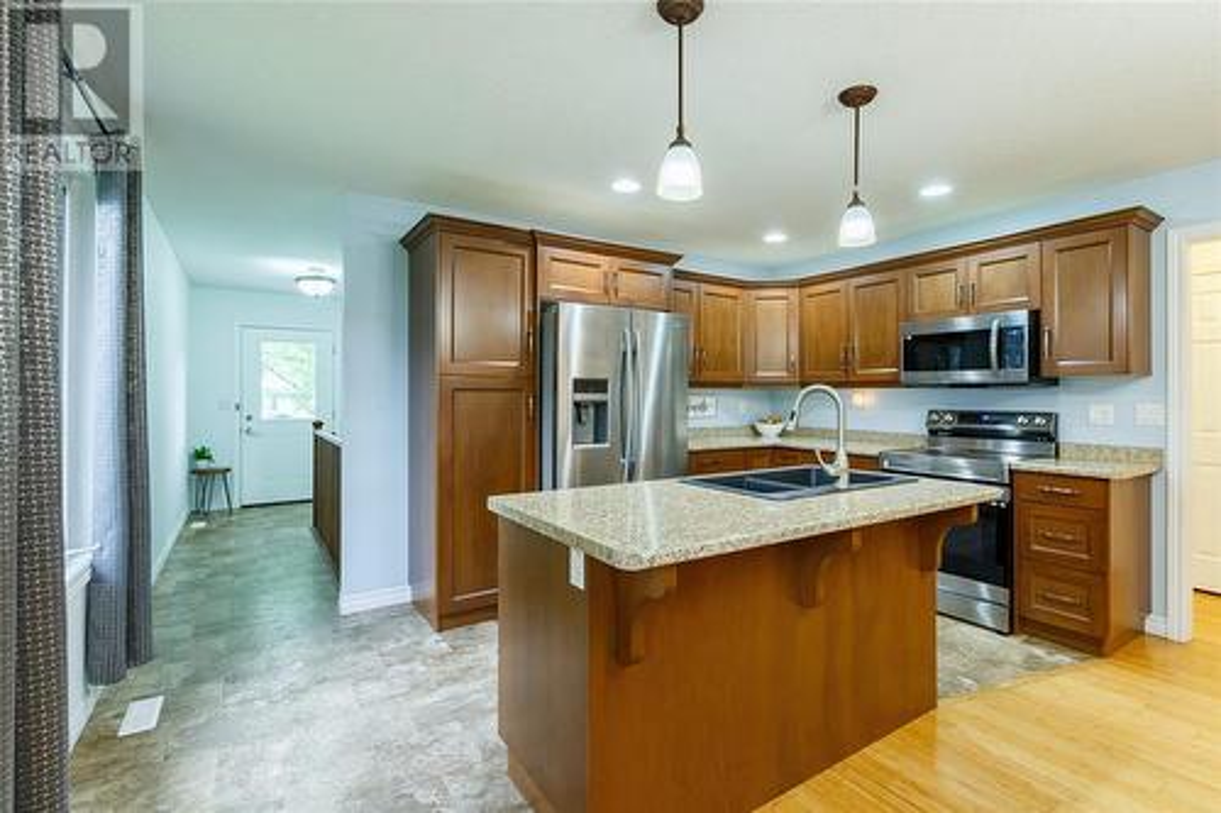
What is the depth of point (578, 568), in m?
1.631
